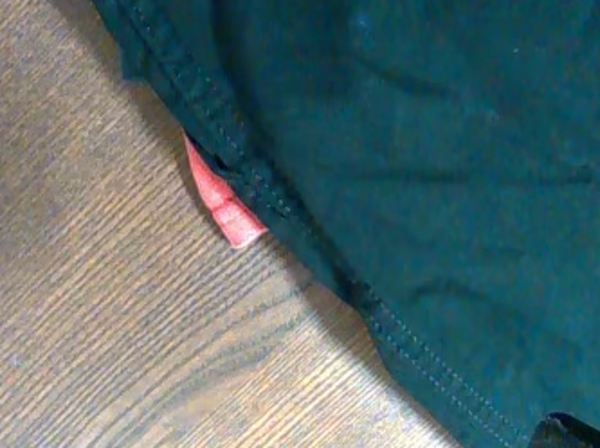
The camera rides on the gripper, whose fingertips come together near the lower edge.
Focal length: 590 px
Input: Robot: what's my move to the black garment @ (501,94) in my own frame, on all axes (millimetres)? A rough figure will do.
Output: right by 85 millimeters, up by 29 millimeters and forward by 132 millimeters
